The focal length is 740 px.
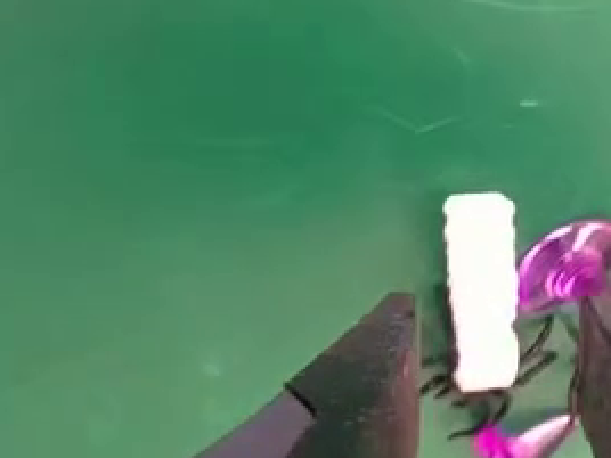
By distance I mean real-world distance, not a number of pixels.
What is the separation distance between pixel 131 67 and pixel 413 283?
0.063m

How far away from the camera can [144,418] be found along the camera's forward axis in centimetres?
15.1

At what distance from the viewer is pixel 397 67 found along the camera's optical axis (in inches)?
5.09

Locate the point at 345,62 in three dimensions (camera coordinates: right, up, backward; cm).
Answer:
(0.7, 2.9, -12.9)

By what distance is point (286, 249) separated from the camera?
140 mm

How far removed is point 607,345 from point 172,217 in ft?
0.265

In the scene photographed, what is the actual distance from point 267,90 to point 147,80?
2.0 cm

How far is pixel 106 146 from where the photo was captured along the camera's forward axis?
0.134m

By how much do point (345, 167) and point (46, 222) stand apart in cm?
5.2

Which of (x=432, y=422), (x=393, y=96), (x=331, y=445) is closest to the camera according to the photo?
(x=331, y=445)

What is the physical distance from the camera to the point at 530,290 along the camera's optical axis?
0.141 m

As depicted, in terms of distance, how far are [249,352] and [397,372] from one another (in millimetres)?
71

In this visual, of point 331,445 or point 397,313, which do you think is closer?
point 331,445

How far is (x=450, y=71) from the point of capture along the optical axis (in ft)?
0.424

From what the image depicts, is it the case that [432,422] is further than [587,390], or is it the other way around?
[432,422]

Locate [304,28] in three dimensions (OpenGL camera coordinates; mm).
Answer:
(0, 34, -127)

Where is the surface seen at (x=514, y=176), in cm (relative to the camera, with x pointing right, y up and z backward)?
(3.9, 1.0, -13.5)

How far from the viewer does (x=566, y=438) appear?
154 mm

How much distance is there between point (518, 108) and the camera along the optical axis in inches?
5.17

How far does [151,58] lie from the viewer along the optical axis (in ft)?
0.424

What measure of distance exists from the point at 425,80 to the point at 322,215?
3.1 centimetres

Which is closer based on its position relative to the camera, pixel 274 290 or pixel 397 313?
pixel 397 313

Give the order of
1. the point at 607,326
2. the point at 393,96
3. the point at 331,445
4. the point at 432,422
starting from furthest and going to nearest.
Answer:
1. the point at 432,422
2. the point at 393,96
3. the point at 607,326
4. the point at 331,445
